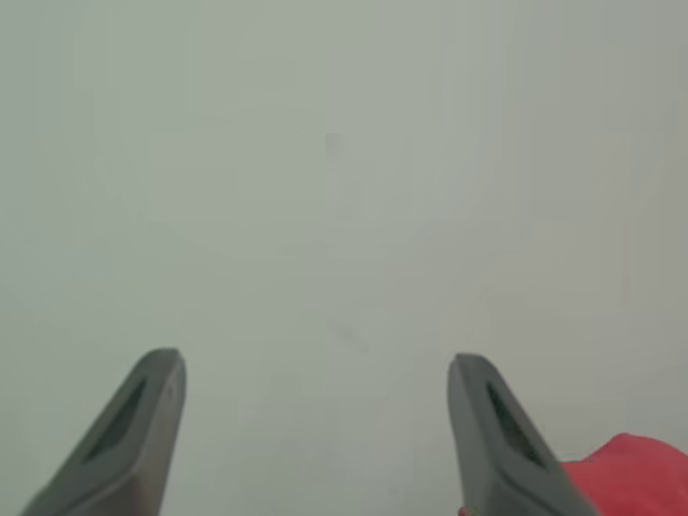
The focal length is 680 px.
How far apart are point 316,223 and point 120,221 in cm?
15.9

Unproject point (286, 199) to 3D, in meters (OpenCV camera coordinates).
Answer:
(-0.048, -0.046, 0.534)

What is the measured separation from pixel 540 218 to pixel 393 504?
286 millimetres

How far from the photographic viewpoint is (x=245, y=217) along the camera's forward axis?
0.538 m

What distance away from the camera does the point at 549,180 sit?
522 mm

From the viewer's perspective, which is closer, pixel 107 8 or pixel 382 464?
pixel 107 8

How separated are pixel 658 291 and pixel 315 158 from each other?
0.293 m

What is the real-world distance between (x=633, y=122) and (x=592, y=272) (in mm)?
116

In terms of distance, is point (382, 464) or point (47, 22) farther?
point (382, 464)

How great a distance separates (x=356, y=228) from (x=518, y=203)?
0.416 ft

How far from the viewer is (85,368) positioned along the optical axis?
57.2 cm

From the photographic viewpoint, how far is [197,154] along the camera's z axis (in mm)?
528

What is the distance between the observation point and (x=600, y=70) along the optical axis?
502 mm

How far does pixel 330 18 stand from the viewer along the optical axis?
1.646 ft

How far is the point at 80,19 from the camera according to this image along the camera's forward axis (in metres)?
0.508

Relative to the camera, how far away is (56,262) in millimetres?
550

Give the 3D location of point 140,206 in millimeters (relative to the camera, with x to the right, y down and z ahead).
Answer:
(-166, -41, 538)

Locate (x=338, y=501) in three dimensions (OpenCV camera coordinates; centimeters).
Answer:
(-0.7, 22.5, 59.7)

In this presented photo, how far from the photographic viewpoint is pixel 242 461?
0.590m

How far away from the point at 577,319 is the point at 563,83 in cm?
18.4
